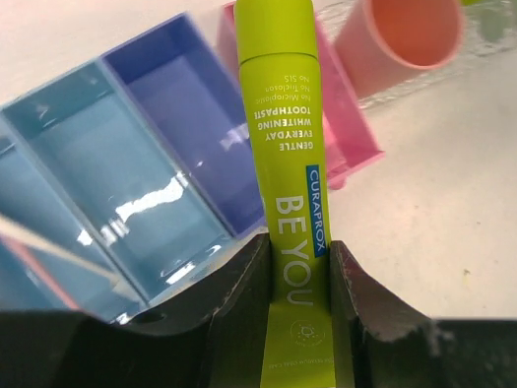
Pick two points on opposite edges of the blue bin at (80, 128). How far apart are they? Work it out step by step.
True size ≈ 16.7 cm
Opposite edges: (47, 86), (191, 278)
Size in pixels = √((191 - 47)² + (278 - 86)²) = 240 px
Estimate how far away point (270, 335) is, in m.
0.138
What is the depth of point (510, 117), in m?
0.487
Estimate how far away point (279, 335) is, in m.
0.138
